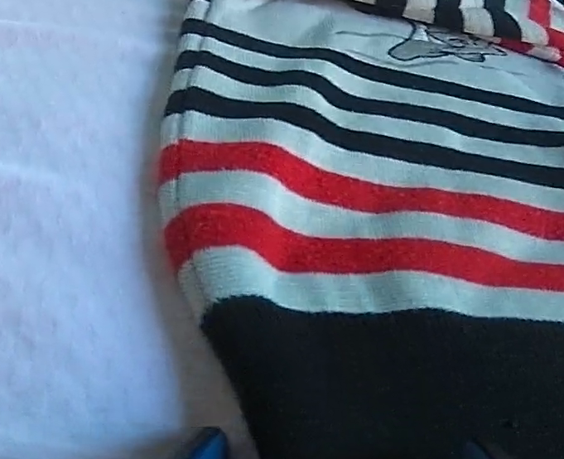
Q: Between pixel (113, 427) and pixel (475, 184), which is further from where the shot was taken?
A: pixel (475, 184)
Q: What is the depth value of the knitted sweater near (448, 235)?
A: 21.4 centimeters
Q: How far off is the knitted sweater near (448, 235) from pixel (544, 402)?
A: 7.0 centimeters
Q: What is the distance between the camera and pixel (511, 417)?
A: 16.5 centimeters
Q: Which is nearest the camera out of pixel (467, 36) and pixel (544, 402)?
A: pixel (544, 402)
